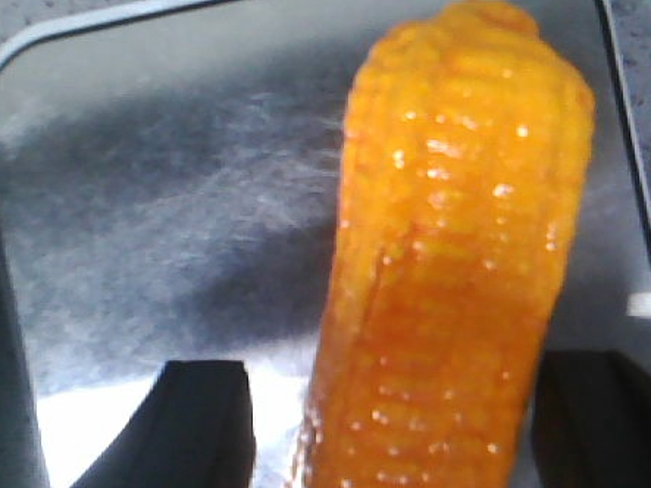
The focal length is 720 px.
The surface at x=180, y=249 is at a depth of 157 millimeters.
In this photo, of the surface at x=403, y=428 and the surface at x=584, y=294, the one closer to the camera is the surface at x=403, y=428.
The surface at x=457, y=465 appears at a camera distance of 113 millimeters.
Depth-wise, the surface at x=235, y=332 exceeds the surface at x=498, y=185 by 48 millimeters.
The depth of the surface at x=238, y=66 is 154 millimeters.
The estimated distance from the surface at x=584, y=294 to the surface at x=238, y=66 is 87 millimeters.
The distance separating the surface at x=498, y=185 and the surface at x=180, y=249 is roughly 76 millimeters.
